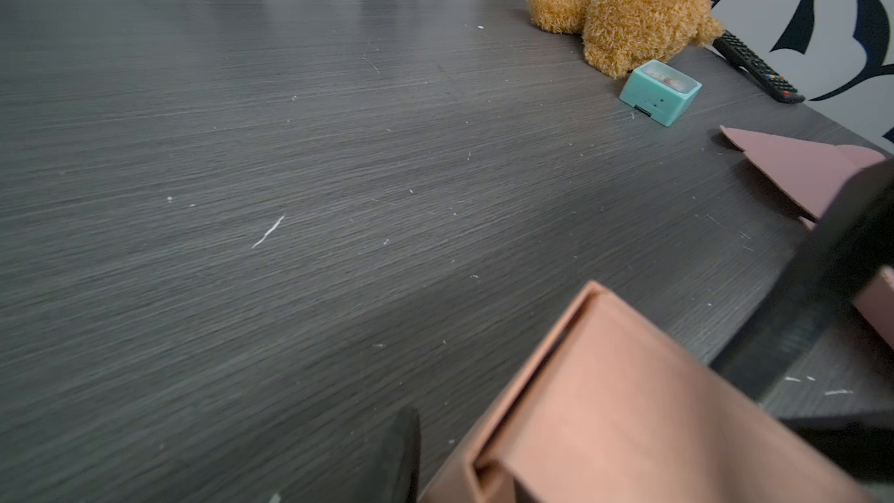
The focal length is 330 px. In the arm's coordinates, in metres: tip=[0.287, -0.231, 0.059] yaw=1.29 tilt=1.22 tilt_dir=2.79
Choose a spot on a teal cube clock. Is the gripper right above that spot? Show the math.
Teal cube clock: at (659, 89)
Spot straight below the gripper: (439, 466)
Error right in the picture ~ 0.204 m
Error up in the picture ~ 0.299 m
Picture right, in the arm's axes = (cos(yaw), sin(yaw)) = (cos(1.29), sin(1.29)) = (0.277, 0.961)
Picture up, in the arm's axes = (-sin(yaw), cos(yaw)) = (-0.961, 0.277)
Move = error right * picture right + error up * picture up = 0.204 * (0.277, 0.961) + 0.299 * (-0.961, 0.277) = (-0.231, 0.279) m
Goal = tip + move = (0.287, -0.231) + (-0.231, 0.279) = (0.056, 0.048) m
Distance to move = sqrt((-0.231)**2 + 0.279**2) = 0.362 m
Lined up (within 0.02 m)? 0.362 >= 0.02, so no
